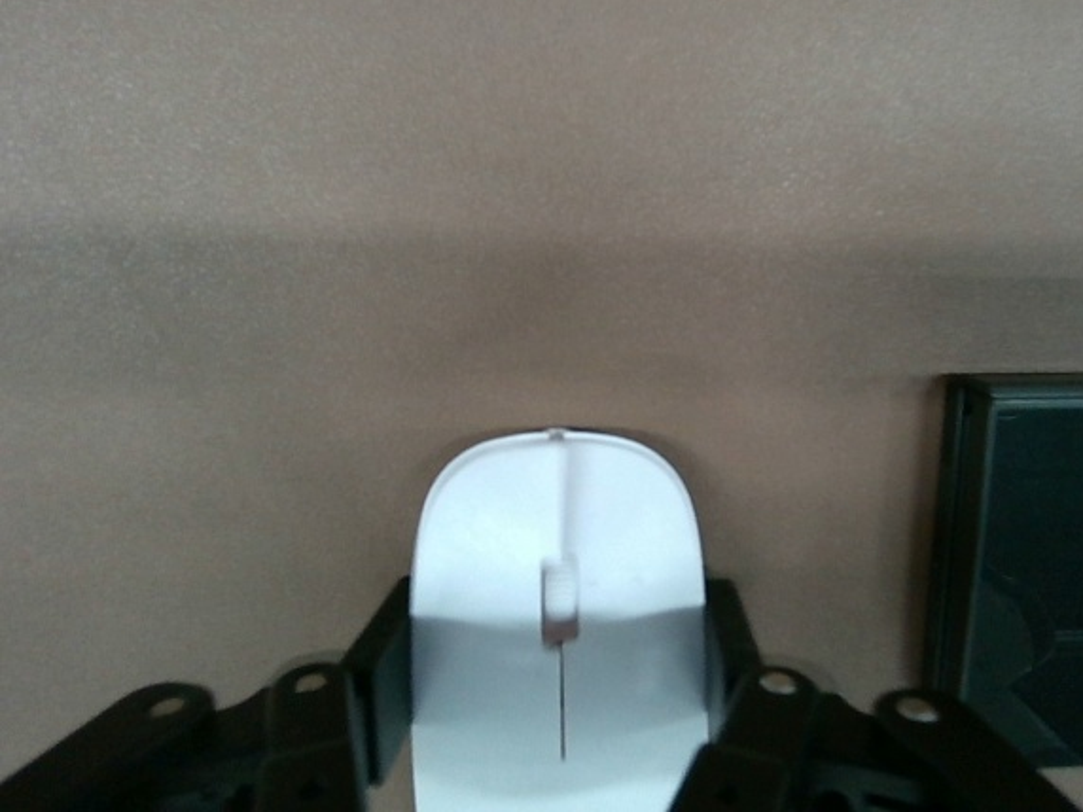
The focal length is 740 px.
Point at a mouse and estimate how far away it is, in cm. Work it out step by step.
Pixel: (557, 602)
Opposite edges: (411, 619), (703, 619)
Size in the image = 703 − 411 = 292 px
True size ≈ 5.6 cm
Distance from the camera = focal length × true size ÷ size in the image = 740 × 5.6 ÷ 292 = 14.2 cm
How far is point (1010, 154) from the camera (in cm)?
14.4
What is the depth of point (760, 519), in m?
0.153
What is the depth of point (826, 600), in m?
0.157
